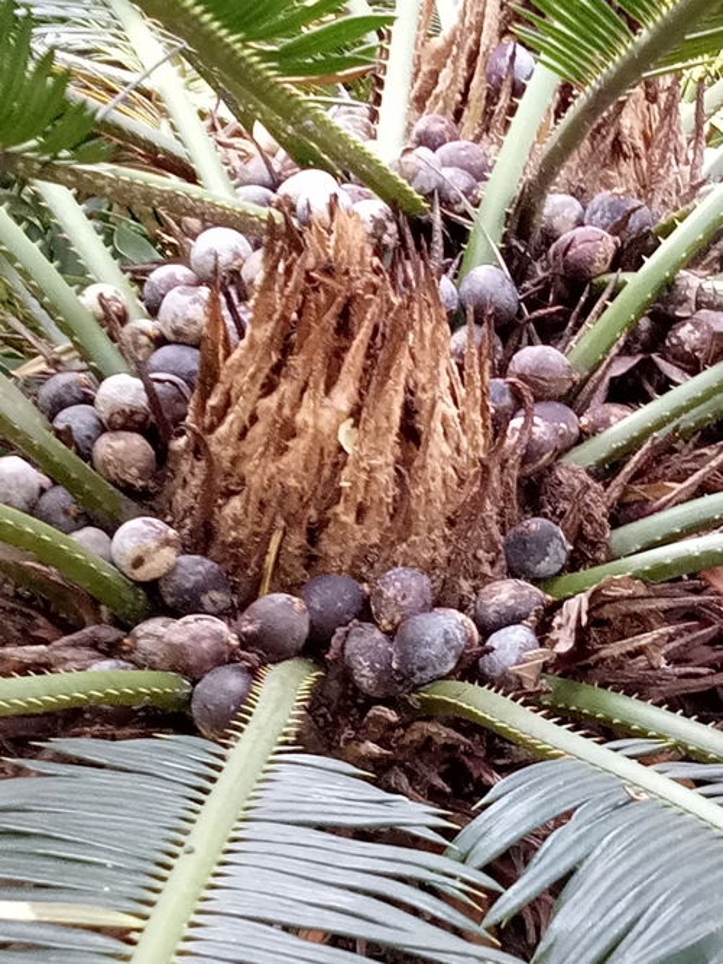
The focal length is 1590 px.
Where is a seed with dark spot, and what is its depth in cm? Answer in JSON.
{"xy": [427, 647], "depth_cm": 70.2}
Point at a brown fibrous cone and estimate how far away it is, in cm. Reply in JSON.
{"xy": [343, 429], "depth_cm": 73.6}
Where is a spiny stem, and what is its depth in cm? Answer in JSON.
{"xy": [509, 170], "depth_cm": 89.2}
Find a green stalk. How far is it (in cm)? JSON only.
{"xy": [224, 811], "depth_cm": 59.5}
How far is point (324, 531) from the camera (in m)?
0.749
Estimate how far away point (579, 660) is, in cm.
72.3
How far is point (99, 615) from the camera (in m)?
0.746
